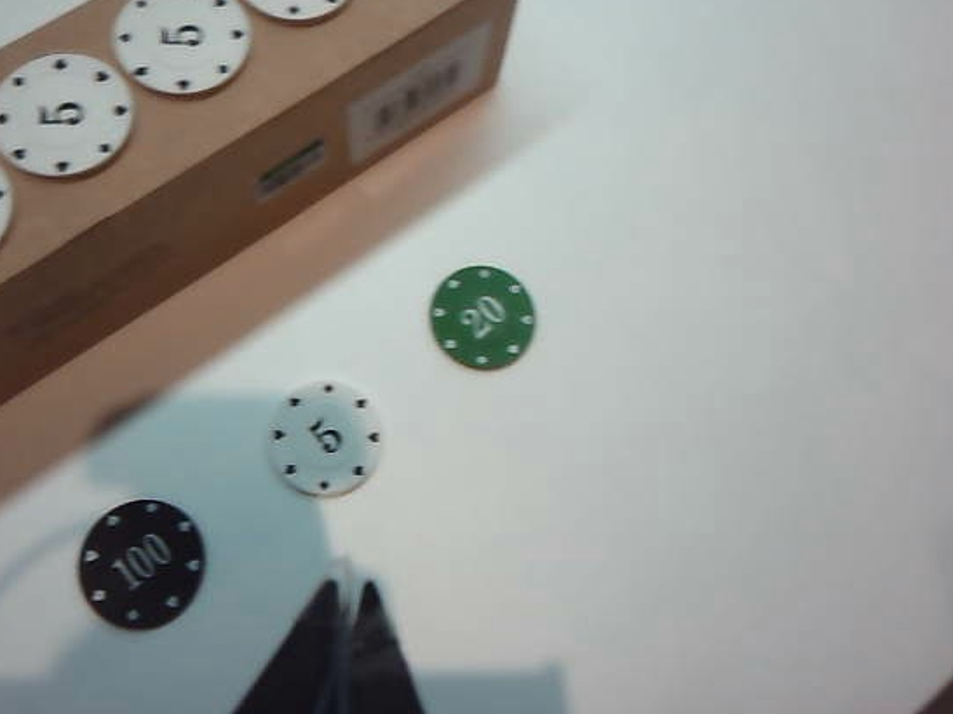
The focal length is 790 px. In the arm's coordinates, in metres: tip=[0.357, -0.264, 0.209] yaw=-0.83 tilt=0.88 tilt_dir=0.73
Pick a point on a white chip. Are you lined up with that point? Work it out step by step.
White chip: at (324, 436)
Where the gripper would land, going straight down: (378, 608)
Gap right in the image ~ -0.021 m
Gap up in the image ~ 0.054 m
Image right, in the arm's axes = (cos(yaw), sin(yaw)) = (cos(-0.83), sin(-0.83)) = (0.675, -0.738)
Image up, in the arm's axes = (-sin(yaw), cos(yaw)) = (0.738, 0.675)
Move = gap right * image right + gap up * image up = -0.021 * (0.675, -0.738) + 0.054 * (0.738, 0.675) = (0.026, 0.052) m
Target = tip + move = (0.357, -0.264) + (0.026, 0.052) = (0.383, -0.212) m
Length of the move = sqrt(0.026**2 + 0.052**2) = 0.058 m
Lined up (within 0.02 m)? 0.058 >= 0.02, so no
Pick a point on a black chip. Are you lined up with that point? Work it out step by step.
Black chip: at (141, 566)
Where the gripper would land, going straight down: (378, 608)
Gap right in the image ~ -0.076 m
Gap up in the image ~ 0.011 m
Image right, in the arm's axes = (cos(yaw), sin(yaw)) = (cos(-0.83), sin(-0.83)) = (0.675, -0.738)
Image up, in the arm's axes = (-sin(yaw), cos(yaw)) = (0.738, 0.675)
Move = gap right * image right + gap up * image up = -0.076 * (0.675, -0.738) + 0.011 * (0.738, 0.675) = (-0.043, 0.064) m
Target = tip + move = (0.357, -0.264) + (-0.043, 0.064) = (0.314, -0.200) m
Length of the move = sqrt((-0.043)**2 + 0.064**2) = 0.077 m
Lined up (within 0.02 m)? 0.077 >= 0.02, so no
